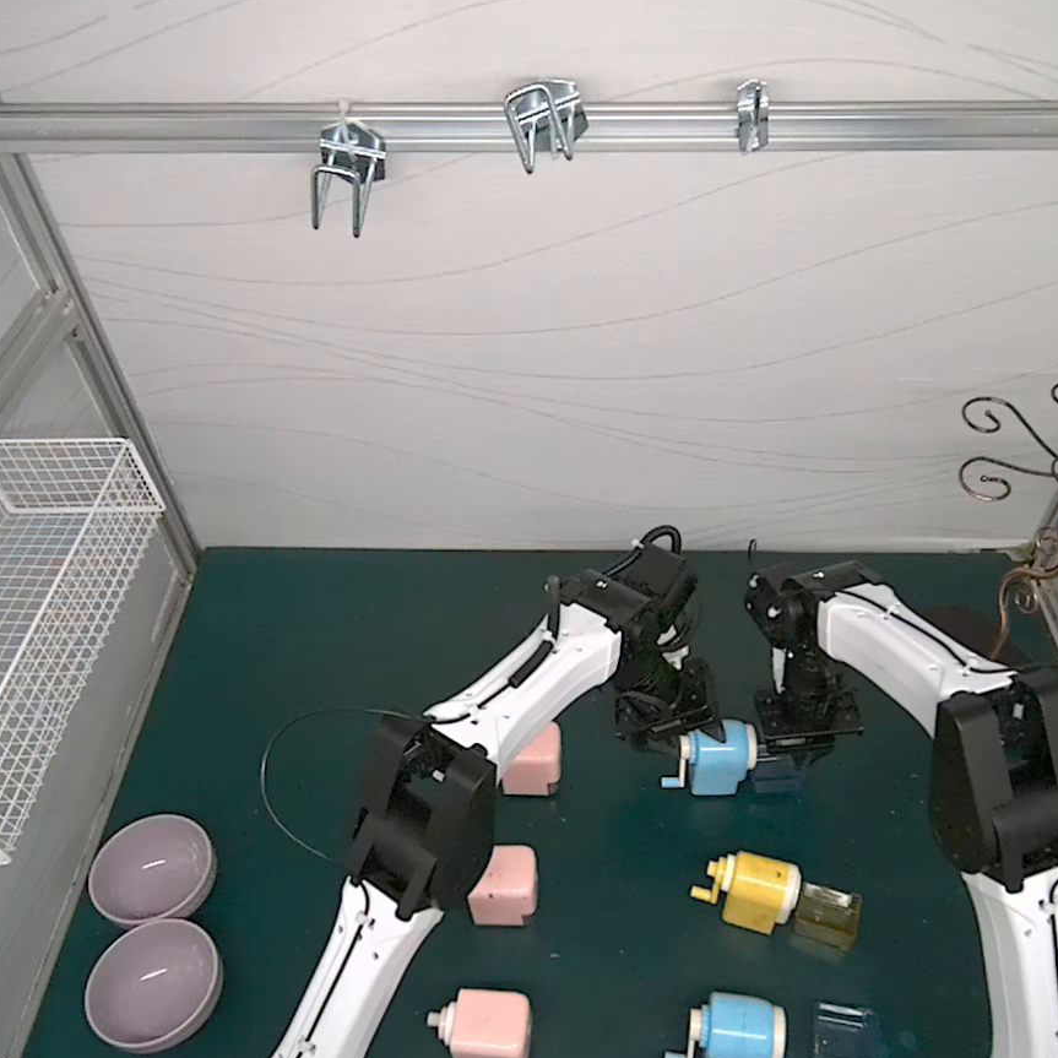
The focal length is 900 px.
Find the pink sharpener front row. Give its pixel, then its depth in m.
(488, 1031), 0.772 m
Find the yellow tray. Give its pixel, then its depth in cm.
(828, 920), 90.7 cm
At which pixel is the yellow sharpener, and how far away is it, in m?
(758, 891), 0.851 m
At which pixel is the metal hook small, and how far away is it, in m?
(752, 120), 0.801 m
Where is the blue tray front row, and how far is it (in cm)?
(846, 1037), 83.7 cm
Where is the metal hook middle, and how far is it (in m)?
(538, 115), 0.787 m
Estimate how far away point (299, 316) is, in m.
1.000
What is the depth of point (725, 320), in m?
0.994
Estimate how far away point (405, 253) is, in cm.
92.4
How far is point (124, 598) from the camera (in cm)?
75.7
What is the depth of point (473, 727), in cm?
62.8
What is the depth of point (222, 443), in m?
1.107
